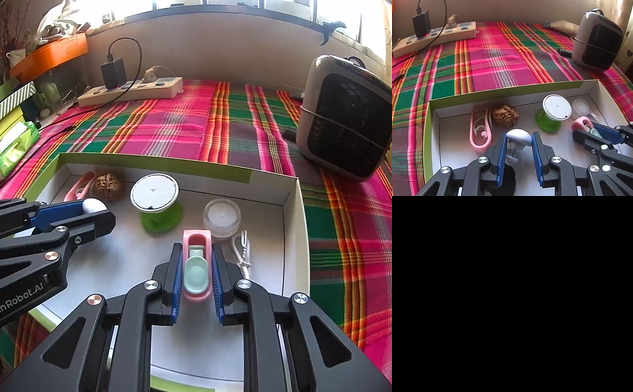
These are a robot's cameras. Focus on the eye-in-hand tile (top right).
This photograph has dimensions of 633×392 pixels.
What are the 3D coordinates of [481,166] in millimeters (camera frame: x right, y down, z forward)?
(-20, 44, 70)

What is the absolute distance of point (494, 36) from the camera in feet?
0.990

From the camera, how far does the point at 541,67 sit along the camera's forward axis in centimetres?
22.7

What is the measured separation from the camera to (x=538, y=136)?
0.355ft

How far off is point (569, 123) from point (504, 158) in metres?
0.104

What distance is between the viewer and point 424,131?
9.0cm

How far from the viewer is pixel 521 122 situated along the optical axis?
147 mm

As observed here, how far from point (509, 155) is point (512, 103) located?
6.2 centimetres

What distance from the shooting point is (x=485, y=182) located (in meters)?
0.063

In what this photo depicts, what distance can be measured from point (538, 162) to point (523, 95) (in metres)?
0.085

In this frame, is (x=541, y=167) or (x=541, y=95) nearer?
(x=541, y=167)

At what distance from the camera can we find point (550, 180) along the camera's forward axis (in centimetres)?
6.1

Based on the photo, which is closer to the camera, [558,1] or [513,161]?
[513,161]

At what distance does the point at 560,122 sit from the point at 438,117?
0.154 meters

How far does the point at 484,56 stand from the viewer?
8.99 inches

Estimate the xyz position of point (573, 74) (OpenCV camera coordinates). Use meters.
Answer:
(0.122, -0.047, 0.228)

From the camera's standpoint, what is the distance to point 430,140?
3.83 inches

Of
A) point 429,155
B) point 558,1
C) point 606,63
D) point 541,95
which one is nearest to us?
point 429,155

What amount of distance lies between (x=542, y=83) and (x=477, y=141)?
0.095 m

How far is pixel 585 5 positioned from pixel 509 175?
0.696 metres

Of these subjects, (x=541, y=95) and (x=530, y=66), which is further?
(x=530, y=66)

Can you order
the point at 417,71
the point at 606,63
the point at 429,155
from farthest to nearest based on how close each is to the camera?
the point at 606,63 → the point at 417,71 → the point at 429,155

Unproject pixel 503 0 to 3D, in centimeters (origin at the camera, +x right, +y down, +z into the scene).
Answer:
(-3.8, -35.3, 35.6)
